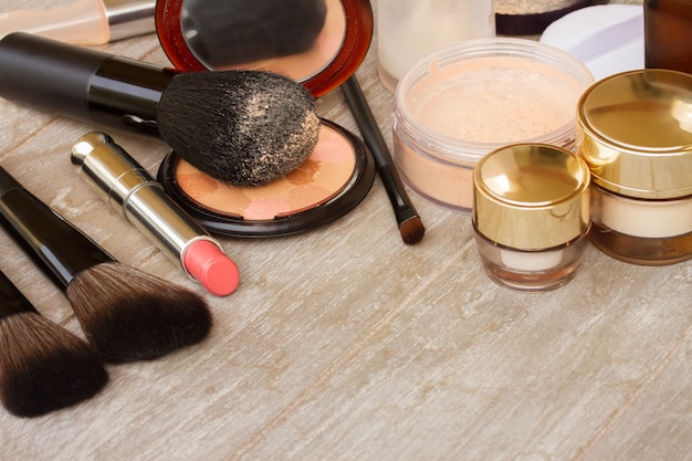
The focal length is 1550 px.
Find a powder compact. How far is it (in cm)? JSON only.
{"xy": [282, 196], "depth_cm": 54.0}
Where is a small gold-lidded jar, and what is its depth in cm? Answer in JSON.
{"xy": [531, 215], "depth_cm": 48.0}
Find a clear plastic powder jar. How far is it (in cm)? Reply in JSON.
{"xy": [481, 111], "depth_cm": 55.8}
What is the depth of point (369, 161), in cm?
55.1
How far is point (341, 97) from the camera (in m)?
0.601
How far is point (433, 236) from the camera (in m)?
0.534
